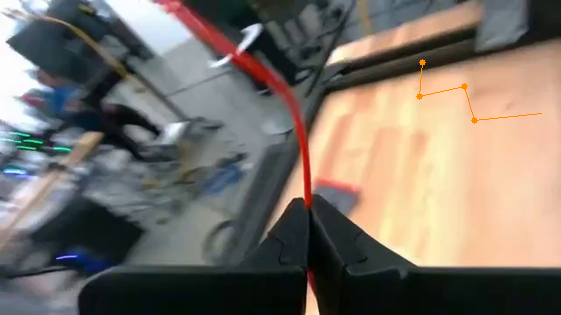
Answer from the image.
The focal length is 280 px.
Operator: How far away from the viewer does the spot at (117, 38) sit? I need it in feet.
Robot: 7.1
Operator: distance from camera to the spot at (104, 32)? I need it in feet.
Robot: 7.0
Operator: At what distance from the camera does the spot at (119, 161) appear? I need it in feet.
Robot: 8.8
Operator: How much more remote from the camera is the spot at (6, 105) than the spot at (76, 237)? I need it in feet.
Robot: 1.1
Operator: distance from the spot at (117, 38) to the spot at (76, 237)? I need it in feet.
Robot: 4.9
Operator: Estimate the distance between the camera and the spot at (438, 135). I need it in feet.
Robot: 1.3
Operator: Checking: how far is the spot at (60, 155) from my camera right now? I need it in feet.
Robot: 6.8
